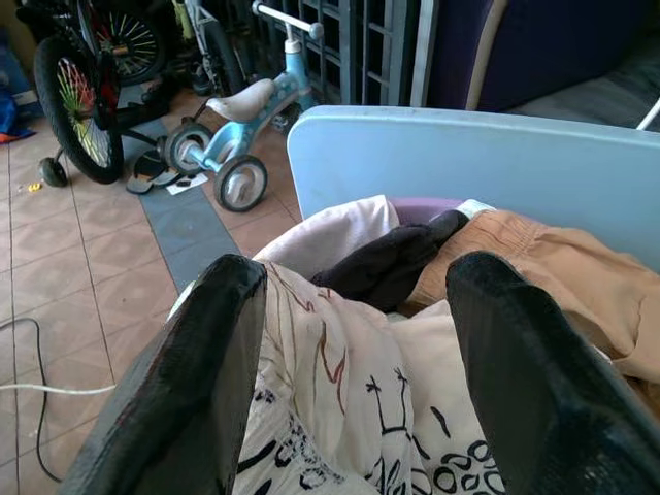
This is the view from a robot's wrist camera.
What's the depth of the white printed cloth at <350, 401> in this frame?

0.169 meters.

What's the z-distance of point <71, 418> from the camera?

0.877 meters.

Check if the purple basin at <419, 208> is closer to camera than point <220, 175>. (Y/N)

Y.

Give me the depth of the black garment at <387, 262>.

0.271 meters.

Point <604, 278> is how far from the camera?

0.226 meters.

Give me the range from the camera to point <303, 356>.

0.157 meters.

